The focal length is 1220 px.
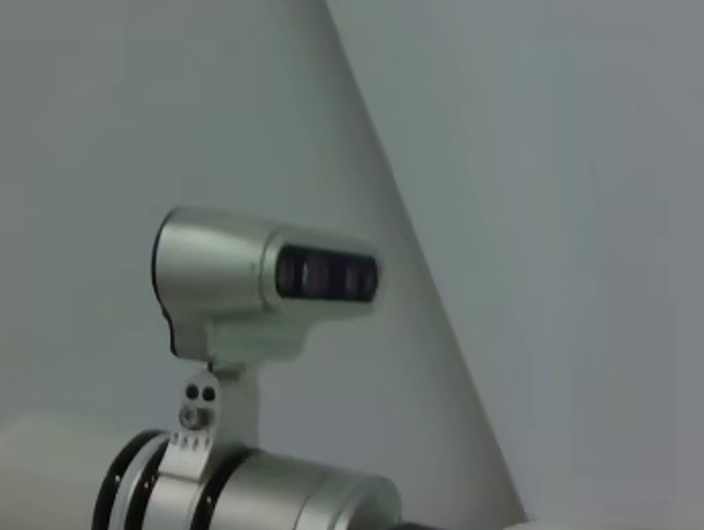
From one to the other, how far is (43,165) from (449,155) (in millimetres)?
257

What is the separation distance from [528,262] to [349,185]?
0.446 feet

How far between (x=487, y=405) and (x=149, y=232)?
0.257 m

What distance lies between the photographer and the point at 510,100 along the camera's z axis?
29.20 inches

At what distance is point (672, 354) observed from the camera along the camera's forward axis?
2.335 feet

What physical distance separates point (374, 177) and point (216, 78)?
0.417 ft

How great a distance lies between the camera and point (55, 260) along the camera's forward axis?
747 mm

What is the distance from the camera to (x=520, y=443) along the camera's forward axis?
0.828 meters

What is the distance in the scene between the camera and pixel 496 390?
830 mm

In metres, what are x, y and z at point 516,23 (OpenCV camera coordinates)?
(0.094, -0.139, 0.721)

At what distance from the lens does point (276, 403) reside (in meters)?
0.794

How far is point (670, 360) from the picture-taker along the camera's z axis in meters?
0.714

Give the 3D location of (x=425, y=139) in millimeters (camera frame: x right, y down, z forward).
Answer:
(47, -82, 805)

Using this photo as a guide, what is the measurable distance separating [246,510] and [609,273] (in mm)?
398

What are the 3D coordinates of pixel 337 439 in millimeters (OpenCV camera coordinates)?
(-9, 115, 807)

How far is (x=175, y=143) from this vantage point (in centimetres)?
78.7

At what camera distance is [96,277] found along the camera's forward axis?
75.6 centimetres

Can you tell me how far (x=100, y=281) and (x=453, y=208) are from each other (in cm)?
23.3

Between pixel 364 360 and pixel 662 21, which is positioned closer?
pixel 662 21

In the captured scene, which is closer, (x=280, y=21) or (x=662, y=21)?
(x=662, y=21)
